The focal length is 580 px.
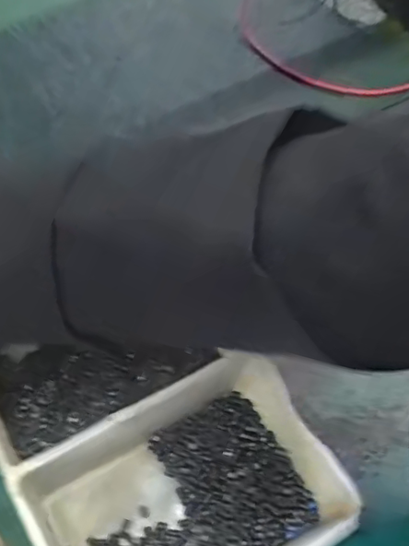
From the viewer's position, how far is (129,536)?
0.386 m

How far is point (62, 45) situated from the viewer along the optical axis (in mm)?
690

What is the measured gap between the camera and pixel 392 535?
0.412 metres

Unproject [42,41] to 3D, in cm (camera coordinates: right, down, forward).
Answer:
(-18.8, -25.1, 69.2)

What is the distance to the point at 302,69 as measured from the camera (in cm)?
70.6

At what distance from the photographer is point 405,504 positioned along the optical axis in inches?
16.66

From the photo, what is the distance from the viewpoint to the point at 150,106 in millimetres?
636

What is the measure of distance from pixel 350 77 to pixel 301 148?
0.468 meters

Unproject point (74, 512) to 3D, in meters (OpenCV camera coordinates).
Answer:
(-0.093, 0.174, 0.387)

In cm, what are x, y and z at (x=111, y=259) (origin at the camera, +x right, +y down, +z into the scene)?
(-4.5, -0.4, 27.6)

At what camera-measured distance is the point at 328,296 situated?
0.256 metres

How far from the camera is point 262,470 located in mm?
415

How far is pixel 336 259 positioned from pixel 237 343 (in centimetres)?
7.2

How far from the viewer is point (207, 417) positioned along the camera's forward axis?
0.435 m
